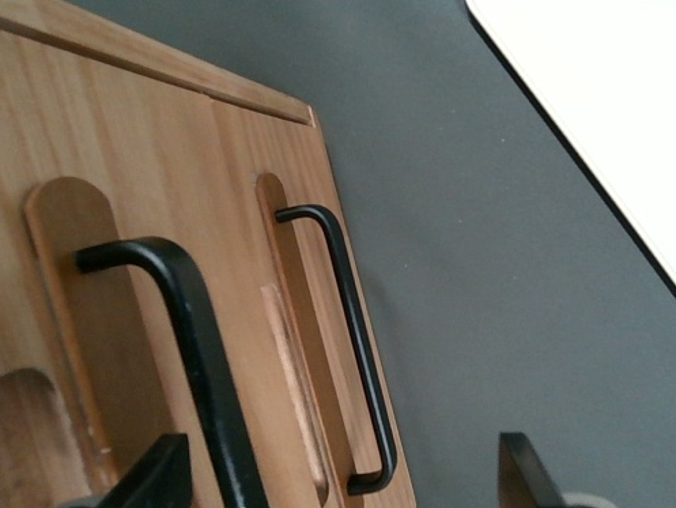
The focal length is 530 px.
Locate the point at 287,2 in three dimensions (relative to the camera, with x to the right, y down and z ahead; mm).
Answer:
(-38, -191, 401)

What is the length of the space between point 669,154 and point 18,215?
36.9cm

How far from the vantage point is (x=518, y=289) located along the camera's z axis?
38.5 cm

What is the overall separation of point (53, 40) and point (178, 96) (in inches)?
2.51

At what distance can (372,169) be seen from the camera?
1.327 feet

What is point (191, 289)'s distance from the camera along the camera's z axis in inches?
5.79

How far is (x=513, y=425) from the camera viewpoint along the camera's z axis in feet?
1.319

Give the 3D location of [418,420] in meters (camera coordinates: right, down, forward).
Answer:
(0.066, 0.137, 0.426)

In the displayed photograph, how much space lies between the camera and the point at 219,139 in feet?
0.833

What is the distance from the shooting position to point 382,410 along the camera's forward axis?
0.292 m

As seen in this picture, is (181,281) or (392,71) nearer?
(181,281)

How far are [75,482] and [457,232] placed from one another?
30.7cm

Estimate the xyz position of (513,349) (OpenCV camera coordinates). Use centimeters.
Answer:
(13.5, 7.3, 39.3)

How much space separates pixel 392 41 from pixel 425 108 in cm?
5.4

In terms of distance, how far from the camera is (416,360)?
0.418 meters

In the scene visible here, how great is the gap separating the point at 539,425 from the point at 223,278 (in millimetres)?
292

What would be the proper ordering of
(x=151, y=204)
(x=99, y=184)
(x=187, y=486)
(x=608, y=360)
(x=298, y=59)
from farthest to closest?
(x=298, y=59) → (x=608, y=360) → (x=151, y=204) → (x=99, y=184) → (x=187, y=486)

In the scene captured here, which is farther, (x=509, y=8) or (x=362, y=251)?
(x=362, y=251)

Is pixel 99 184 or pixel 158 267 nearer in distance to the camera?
pixel 158 267

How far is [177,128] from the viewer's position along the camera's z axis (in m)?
0.222

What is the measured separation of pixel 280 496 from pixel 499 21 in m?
0.326

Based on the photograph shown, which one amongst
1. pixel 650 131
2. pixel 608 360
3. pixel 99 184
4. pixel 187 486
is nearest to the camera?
pixel 187 486

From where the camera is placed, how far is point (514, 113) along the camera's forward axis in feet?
1.202
